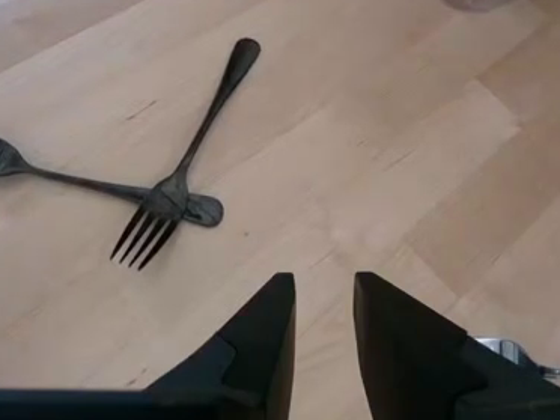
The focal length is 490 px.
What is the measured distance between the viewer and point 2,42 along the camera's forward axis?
307mm

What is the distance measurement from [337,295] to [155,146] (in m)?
0.14

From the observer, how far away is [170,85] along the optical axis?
0.31 meters

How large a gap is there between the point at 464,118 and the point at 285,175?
0.429ft

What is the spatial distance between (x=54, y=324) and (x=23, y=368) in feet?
0.08

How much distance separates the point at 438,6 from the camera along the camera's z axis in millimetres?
364

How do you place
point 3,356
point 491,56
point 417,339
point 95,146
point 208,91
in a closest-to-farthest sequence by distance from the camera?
point 417,339
point 3,356
point 95,146
point 208,91
point 491,56

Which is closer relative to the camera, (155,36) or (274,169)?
(274,169)

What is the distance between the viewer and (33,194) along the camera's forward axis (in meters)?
0.27

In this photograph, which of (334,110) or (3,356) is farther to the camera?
(334,110)

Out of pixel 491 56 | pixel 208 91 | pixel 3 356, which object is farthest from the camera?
pixel 491 56

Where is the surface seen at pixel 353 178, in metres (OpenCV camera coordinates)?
(0.044, -0.019, 0.298)

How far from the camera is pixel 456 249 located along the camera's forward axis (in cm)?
28.7

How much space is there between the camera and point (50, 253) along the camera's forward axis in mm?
259

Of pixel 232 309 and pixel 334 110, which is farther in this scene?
pixel 334 110

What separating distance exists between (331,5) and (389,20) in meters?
0.04

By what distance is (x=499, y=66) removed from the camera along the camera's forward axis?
1.139ft

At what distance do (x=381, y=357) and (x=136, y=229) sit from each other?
8.24 inches

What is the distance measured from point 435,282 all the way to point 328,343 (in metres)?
0.07

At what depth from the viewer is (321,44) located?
13.23 inches

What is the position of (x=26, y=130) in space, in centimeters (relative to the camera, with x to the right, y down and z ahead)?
(-15.0, -4.7, 28.5)

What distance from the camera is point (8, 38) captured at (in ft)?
1.01

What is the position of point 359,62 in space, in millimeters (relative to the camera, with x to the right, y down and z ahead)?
(54, -101, 334)
